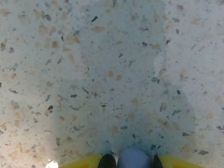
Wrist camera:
The surface at [48, 83] lies at roughly 86 mm from the camera.
The surface at [66, 159] has a depth from the camera of 94 mm.
As the crow flies, the surface at [7, 136] to the surface at [66, 159] is 25 mm.
From the viewpoint of this photo, the surface at [7, 136] is 92 mm away.
In camera coordinates, the surface at [171, 114] has a depth of 87 mm.
